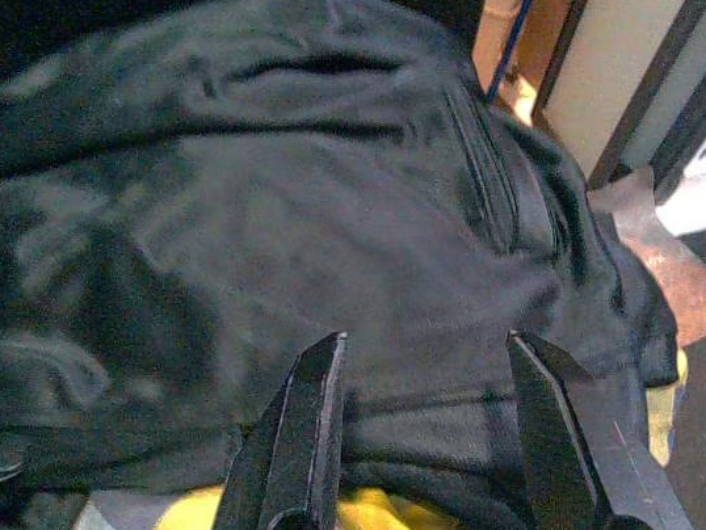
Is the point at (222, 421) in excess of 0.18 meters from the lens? no
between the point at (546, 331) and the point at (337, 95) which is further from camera The point at (337, 95) is the farther one.
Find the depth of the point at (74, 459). Roughly 0.140 meters.
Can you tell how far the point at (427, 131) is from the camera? About 0.194 meters from the camera.
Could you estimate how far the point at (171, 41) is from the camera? Depth: 0.222 meters.
